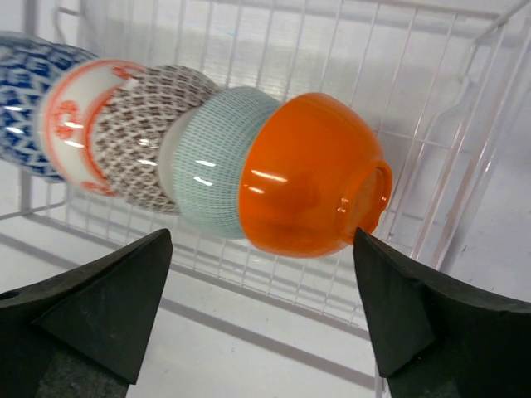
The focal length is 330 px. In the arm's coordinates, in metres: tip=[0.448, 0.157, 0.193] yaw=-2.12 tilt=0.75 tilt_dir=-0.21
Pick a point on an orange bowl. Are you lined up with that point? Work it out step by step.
Orange bowl: at (316, 182)
Spot straight below the gripper: (284, 217)
Offset right in the picture: about 0.018 m
Offset up in the picture: about 0.020 m
Picture right, in the arm's axes = (cos(yaw), sin(yaw)) = (cos(-2.12), sin(-2.12)) = (-0.522, -0.853)
Picture up, in the arm's axes = (-sin(yaw), cos(yaw)) = (0.853, -0.522)
Move = offset right * picture right + offset up * picture up = 0.018 * (-0.522, -0.853) + 0.020 * (0.853, -0.522) = (0.008, -0.026) m
New position = tip + move = (0.448, 0.157) + (0.008, -0.026) = (0.456, 0.131) m
Distance to move = sqrt(0.008^2 + (-0.026)^2) = 0.027 m
Lined up (within 0.02 m)? 0.027 >= 0.02, so no
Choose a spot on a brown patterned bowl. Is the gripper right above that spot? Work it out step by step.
Brown patterned bowl: at (143, 109)
Spot straight below the gripper: (284, 217)
Offset right in the picture: about -0.093 m
Offset up in the picture: about 0.062 m
Picture right, in the arm's axes = (cos(yaw), sin(yaw)) = (cos(-2.12), sin(-2.12)) = (-0.522, -0.853)
Picture up, in the arm's axes = (-sin(yaw), cos(yaw)) = (0.853, -0.522)
Move = offset right * picture right + offset up * picture up = -0.093 * (-0.522, -0.853) + 0.062 * (0.853, -0.522) = (0.101, 0.047) m
New position = tip + move = (0.448, 0.157) + (0.101, 0.047) = (0.549, 0.204) m
Distance to move = sqrt(0.101^2 + 0.047^2) = 0.111 m
Lined up (within 0.02 m)? 0.111 >= 0.02, so no
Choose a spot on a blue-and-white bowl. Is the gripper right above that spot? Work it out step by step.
Blue-and-white bowl: at (34, 62)
Spot straight below the gripper: (284, 217)
Offset right in the picture: about -0.189 m
Offset up in the picture: about 0.099 m
Picture right, in the arm's axes = (cos(yaw), sin(yaw)) = (cos(-2.12), sin(-2.12)) = (-0.522, -0.853)
Picture up, in the arm's axes = (-sin(yaw), cos(yaw)) = (0.853, -0.522)
Move = offset right * picture right + offset up * picture up = -0.189 * (-0.522, -0.853) + 0.099 * (0.853, -0.522) = (0.183, 0.110) m
New position = tip + move = (0.448, 0.157) + (0.183, 0.110) = (0.631, 0.267) m
Distance to move = sqrt(0.183^2 + 0.110^2) = 0.214 m
Lined up (within 0.02 m)? 0.214 >= 0.02, so no
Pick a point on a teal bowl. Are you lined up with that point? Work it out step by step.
Teal bowl: at (220, 134)
Spot straight below the gripper: (284, 217)
Offset right in the picture: about -0.040 m
Offset up in the picture: about 0.046 m
Picture right, in the arm's axes = (cos(yaw), sin(yaw)) = (cos(-2.12), sin(-2.12)) = (-0.522, -0.853)
Picture up, in the arm's axes = (-sin(yaw), cos(yaw)) = (0.853, -0.522)
Move = offset right * picture right + offset up * picture up = -0.040 * (-0.522, -0.853) + 0.046 * (0.853, -0.522) = (0.060, 0.010) m
New position = tip + move = (0.448, 0.157) + (0.060, 0.010) = (0.508, 0.167) m
Distance to move = sqrt(0.060^2 + 0.010^2) = 0.061 m
Lined up (within 0.02 m)? 0.061 >= 0.02, so no
